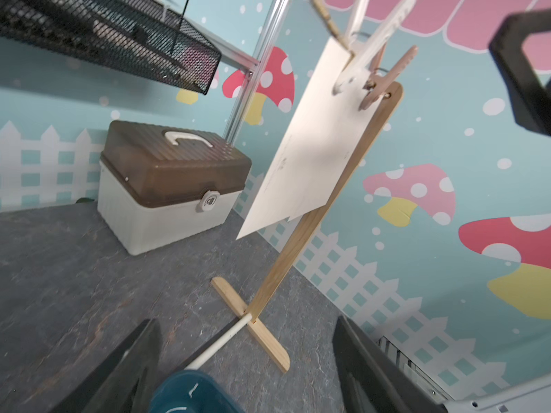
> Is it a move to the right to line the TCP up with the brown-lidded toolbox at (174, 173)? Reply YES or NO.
NO.
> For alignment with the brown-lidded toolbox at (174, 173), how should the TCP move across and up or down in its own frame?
Left: 5.3 inches, then down: 2.6 inches.
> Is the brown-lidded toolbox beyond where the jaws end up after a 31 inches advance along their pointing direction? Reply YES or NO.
NO.
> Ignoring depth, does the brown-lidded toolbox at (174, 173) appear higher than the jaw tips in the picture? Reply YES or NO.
YES.
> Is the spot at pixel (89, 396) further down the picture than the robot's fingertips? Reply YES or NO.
YES.
